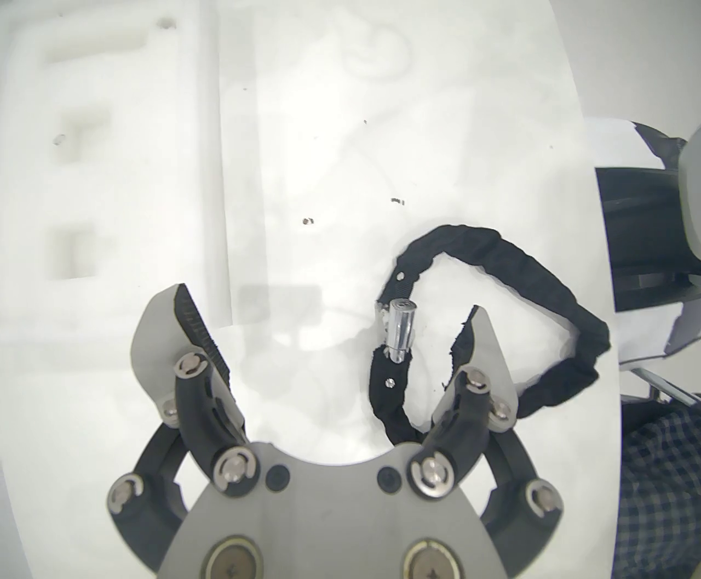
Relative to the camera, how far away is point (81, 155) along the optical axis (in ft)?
0.62

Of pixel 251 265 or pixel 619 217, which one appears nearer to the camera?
pixel 251 265

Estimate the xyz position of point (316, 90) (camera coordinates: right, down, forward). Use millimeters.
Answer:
(-17, -184, 230)

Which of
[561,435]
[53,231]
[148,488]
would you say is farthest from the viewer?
[561,435]

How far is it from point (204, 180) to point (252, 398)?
0.580 ft

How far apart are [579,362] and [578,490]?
0.14 meters

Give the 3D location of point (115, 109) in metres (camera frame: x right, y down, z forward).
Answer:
(-0.175, -0.147, 0.192)

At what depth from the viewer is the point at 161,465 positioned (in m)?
0.07

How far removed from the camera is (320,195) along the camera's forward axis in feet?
0.74

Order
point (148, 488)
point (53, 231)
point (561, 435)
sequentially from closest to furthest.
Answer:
1. point (148, 488)
2. point (53, 231)
3. point (561, 435)

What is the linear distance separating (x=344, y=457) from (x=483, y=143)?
1.013 feet

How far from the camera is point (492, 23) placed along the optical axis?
0.797 feet

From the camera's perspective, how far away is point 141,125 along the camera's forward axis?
0.19m

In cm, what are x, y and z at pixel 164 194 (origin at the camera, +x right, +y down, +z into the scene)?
(-12.9, -7.5, 19.1)

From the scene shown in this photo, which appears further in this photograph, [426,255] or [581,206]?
[581,206]

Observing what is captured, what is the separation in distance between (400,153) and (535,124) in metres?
0.14

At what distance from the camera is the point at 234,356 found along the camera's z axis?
8.50 inches

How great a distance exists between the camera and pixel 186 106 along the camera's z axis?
0.641 feet

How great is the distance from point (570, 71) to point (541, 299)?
0.25 m

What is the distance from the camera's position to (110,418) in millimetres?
202

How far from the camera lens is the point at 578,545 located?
0.23 m

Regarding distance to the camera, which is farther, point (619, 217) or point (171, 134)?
point (619, 217)

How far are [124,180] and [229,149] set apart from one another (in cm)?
8.5
